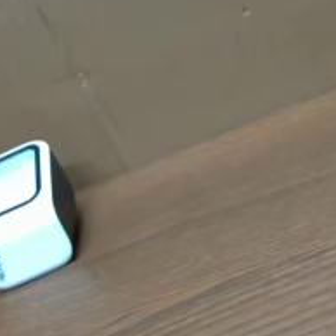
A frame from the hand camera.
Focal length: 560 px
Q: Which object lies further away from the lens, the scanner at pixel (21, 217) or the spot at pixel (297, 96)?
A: the spot at pixel (297, 96)
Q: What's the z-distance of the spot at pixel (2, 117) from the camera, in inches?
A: 25.9 in
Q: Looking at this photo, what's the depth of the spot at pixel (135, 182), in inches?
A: 25.0 in
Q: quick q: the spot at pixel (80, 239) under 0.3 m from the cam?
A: no
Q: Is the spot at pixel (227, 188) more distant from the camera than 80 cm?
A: no
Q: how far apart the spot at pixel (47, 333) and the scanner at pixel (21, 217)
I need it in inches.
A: 4.5 in
